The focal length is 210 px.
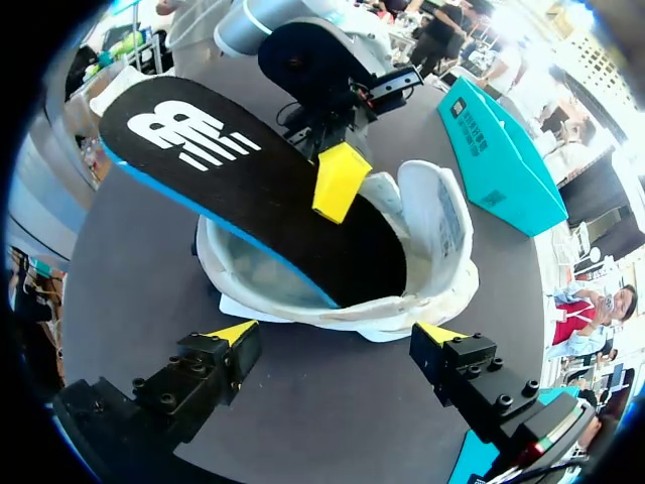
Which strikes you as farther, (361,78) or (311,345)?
(311,345)

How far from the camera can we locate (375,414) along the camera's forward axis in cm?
17.9

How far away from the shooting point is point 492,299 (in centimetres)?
28.0

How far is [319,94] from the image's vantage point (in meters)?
0.132

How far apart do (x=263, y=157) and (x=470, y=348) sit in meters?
0.116

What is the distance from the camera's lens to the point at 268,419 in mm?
151

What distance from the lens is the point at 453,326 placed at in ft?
0.795

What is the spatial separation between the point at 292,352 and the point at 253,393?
61 millimetres

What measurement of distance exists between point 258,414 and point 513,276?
480 mm

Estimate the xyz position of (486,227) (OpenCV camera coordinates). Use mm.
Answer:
(287, -40, 335)

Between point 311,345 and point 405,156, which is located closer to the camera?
point 311,345

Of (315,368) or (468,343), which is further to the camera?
(315,368)

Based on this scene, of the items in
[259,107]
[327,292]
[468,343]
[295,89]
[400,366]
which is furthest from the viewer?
[259,107]

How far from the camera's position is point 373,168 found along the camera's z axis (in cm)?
29.5

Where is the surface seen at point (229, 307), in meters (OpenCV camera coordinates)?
(-0.096, 0.053, 0.167)

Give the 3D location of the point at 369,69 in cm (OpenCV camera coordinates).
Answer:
(2.3, -13.0, 11.2)

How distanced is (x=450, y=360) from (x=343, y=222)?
9.0cm

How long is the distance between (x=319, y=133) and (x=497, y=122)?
14.92 inches

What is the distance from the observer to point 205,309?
0.174 meters

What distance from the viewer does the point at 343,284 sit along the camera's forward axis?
0.116 m

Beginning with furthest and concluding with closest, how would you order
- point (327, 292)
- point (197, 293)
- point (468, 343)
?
point (197, 293), point (327, 292), point (468, 343)

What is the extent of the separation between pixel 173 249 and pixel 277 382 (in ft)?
0.581

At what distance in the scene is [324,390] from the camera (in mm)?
178
